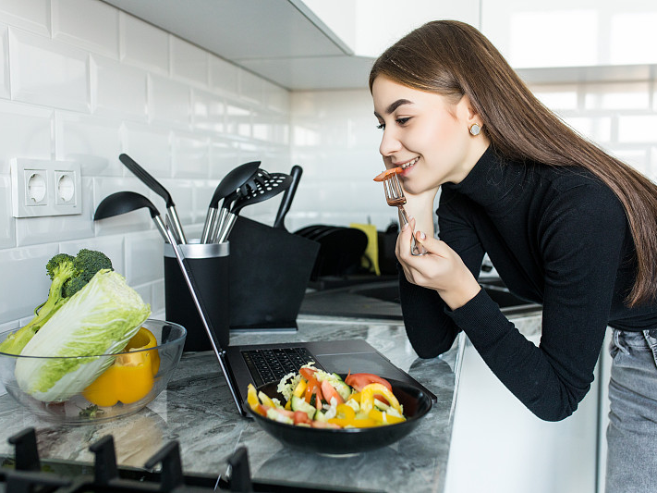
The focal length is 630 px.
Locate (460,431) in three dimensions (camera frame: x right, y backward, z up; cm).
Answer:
(26, -124, -36)

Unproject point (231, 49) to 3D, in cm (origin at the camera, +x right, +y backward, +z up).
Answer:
(-24, -160, 50)

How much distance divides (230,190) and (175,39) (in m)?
0.49

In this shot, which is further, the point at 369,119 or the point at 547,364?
the point at 369,119

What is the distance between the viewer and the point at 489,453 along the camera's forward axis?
135 centimetres

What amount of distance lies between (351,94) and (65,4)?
129 centimetres

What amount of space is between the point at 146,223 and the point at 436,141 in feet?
2.13

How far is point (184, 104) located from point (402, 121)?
2.18ft

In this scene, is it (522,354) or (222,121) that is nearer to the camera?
(522,354)

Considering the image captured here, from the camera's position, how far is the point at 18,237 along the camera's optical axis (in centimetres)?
95

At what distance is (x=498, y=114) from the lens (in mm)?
981

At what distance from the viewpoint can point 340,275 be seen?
1.96 m

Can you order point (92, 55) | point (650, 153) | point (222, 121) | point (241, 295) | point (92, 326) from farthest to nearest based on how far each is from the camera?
1. point (650, 153)
2. point (222, 121)
3. point (241, 295)
4. point (92, 55)
5. point (92, 326)

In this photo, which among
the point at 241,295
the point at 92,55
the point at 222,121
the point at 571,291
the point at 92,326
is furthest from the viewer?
the point at 222,121

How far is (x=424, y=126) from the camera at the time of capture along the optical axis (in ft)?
3.23

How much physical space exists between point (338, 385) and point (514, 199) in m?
0.47

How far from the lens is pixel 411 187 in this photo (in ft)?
3.57

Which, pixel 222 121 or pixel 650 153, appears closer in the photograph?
pixel 222 121

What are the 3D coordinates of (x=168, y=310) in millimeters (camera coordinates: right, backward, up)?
(-292, -1156, -116)

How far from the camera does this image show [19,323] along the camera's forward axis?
3.16 ft

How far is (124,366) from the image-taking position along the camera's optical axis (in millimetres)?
771

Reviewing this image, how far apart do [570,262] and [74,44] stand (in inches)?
33.9

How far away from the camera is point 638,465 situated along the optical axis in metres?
1.19
